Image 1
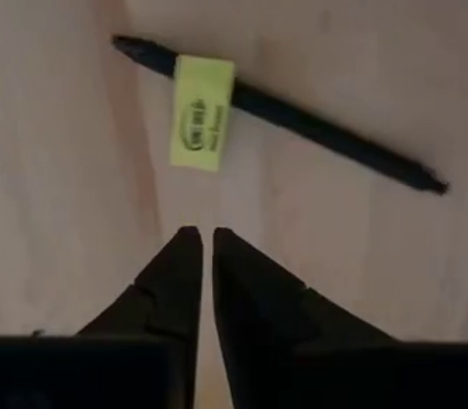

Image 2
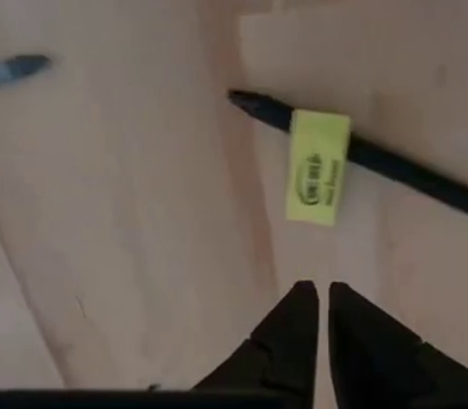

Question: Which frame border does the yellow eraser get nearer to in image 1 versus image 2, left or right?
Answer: left

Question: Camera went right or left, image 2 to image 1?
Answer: right

